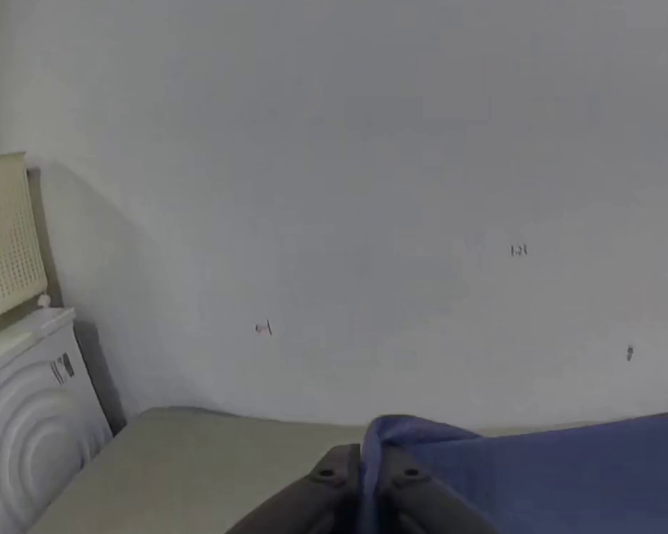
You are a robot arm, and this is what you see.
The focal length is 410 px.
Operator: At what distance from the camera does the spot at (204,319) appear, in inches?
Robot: 42.8 inches
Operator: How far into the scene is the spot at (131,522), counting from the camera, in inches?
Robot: 27.5 inches
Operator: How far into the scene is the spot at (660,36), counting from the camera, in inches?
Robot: 24.6 inches
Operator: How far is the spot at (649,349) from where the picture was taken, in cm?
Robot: 82.8 centimetres
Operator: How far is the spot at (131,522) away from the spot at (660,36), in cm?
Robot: 161.4 centimetres
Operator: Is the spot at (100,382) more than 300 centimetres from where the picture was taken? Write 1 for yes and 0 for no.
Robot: 0
